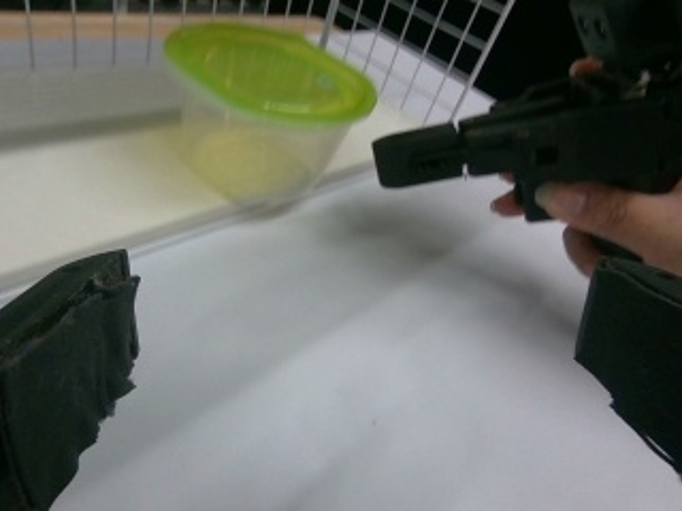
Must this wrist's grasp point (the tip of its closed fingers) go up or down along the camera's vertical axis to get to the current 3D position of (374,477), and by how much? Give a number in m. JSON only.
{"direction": "down", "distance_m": 0.076}

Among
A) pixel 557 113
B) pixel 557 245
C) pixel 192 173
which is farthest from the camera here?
pixel 557 245

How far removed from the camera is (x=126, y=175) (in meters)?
0.23

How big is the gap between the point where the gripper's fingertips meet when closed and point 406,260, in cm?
16.8

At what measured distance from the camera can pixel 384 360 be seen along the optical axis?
0.22 metres

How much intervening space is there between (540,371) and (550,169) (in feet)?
0.36

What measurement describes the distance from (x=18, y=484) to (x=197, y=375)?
0.13m

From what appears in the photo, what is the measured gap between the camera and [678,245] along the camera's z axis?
0.20 metres

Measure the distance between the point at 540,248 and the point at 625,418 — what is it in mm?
274

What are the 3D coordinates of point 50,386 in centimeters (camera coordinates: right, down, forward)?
(-4.0, 1.8, 6.1)

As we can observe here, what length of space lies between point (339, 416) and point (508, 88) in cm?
60.5

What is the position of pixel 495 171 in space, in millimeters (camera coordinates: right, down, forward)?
(67, -37, 204)

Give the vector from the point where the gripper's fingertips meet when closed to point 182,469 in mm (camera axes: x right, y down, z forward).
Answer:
(-57, 65, 39)

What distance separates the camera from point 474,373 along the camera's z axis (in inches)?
9.05

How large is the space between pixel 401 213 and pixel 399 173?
0.09 metres

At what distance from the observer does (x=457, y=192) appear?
14.22 inches

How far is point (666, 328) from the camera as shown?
75mm

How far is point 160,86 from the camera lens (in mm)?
306

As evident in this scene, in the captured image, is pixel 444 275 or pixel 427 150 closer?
pixel 427 150

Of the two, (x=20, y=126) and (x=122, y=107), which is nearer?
(x=20, y=126)

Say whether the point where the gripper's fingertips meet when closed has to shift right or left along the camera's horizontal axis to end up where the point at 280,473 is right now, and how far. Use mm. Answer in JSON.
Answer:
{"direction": "left", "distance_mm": 25}

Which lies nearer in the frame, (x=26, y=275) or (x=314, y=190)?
(x=26, y=275)

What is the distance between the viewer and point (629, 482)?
21.2cm

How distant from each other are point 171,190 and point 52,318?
0.18 meters

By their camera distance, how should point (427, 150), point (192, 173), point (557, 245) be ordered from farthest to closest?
point (557, 245) → point (192, 173) → point (427, 150)

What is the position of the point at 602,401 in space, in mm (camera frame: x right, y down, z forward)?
(134, 75, 244)

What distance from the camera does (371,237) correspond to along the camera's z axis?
0.931 feet
